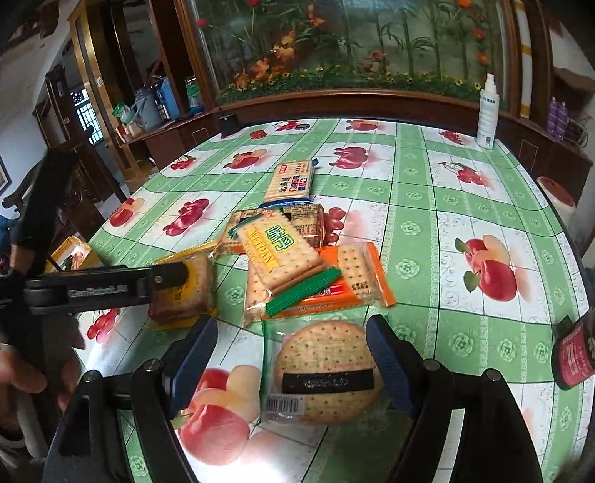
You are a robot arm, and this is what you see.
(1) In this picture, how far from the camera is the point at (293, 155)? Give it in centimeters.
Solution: 41.6 centimeters
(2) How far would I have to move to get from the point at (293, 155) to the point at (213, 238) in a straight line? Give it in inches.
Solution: 9.0 inches
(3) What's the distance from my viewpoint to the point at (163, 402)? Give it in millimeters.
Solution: 56 millimeters
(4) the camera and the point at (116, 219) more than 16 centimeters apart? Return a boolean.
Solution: True
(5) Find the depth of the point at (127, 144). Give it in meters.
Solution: 1.503 meters
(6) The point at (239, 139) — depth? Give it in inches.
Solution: 22.2 inches
